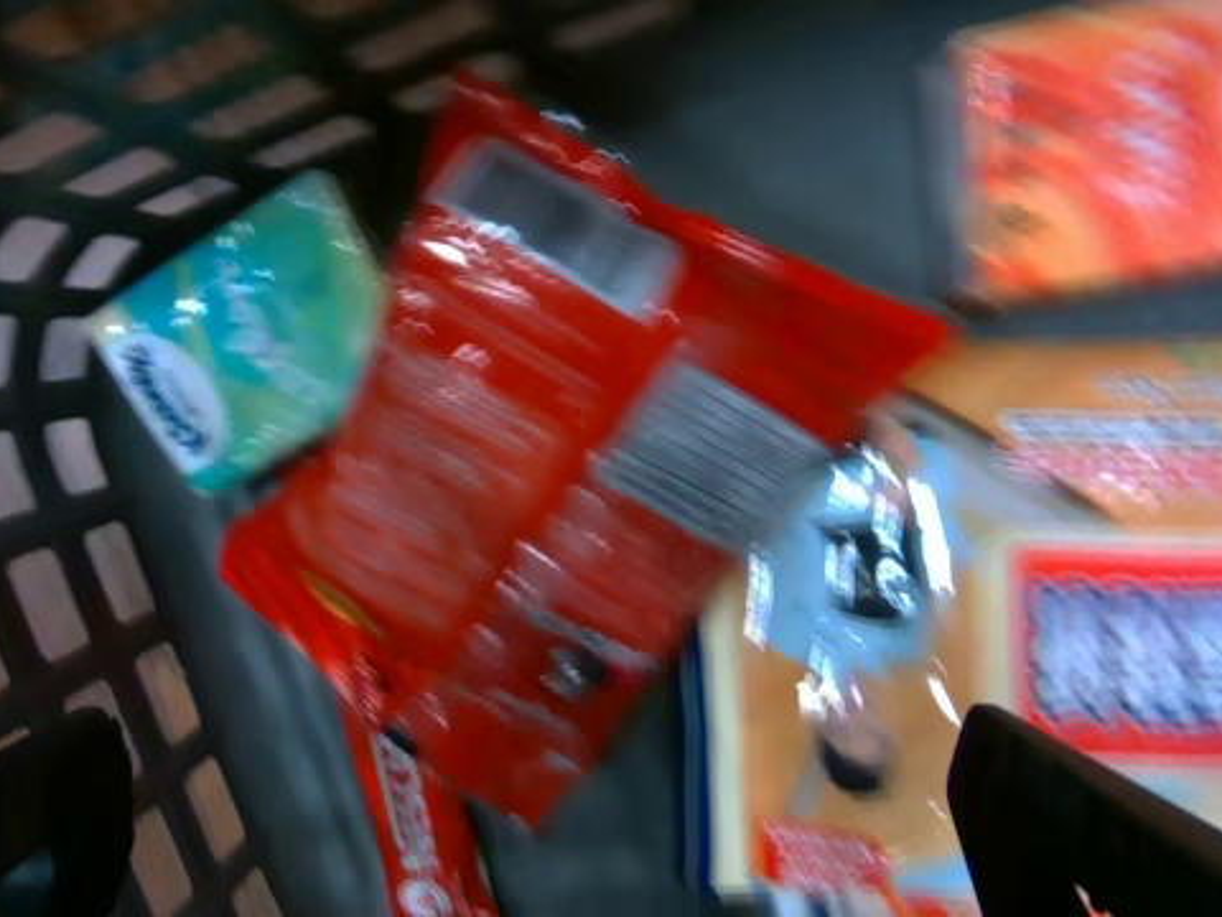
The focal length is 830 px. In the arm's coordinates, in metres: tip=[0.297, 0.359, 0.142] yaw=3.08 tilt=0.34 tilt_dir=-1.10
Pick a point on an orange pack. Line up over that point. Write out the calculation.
Orange pack: at (1151, 141)
Going straight down, the gripper lands at: (603, 564)
Offset right in the picture ≈ 0.101 m
Offset up in the picture ≈ 0.084 m
Picture right, in the arm's axes = (cos(yaw), sin(yaw)) = (cos(3.08), sin(3.08)) = (-0.998, 0.062)
Picture up, in the arm's axes = (-sin(yaw), cos(yaw)) = (-0.062, -0.998)
Move = offset right * picture right + offset up * picture up = 0.101 * (-0.998, 0.062) + 0.084 * (-0.062, -0.998) = (-0.106, -0.078) m
Target = tip + move = (0.297, 0.359) + (-0.106, -0.078) = (0.191, 0.281) m
Distance to move = sqrt((-0.106)^2 + (-0.078)^2) = 0.132 m
Lined up already (within 0.02 m)? 0.132 >= 0.02, so no
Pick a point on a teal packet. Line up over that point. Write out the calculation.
Teal packet: at (245, 357)
Going straight down, the gripper lands at: (603, 564)
Offset right in the picture ≈ -0.086 m
Offset up in the picture ≈ 0.041 m
Picture right, in the arm's axes = (cos(yaw), sin(yaw)) = (cos(3.08), sin(3.08)) = (-0.998, 0.062)
Picture up, in the arm's axes = (-sin(yaw), cos(yaw)) = (-0.062, -0.998)
Move = offset right * picture right + offset up * picture up = -0.086 * (-0.998, 0.062) + 0.041 * (-0.062, -0.998) = (0.083, -0.046) m
Target = tip + move = (0.297, 0.359) + (0.083, -0.046) = (0.380, 0.313) m
Distance to move = sqrt(0.083^2 + (-0.046)^2) = 0.095 m
Lined up already (within 0.02 m)? 0.095 >= 0.02, so no
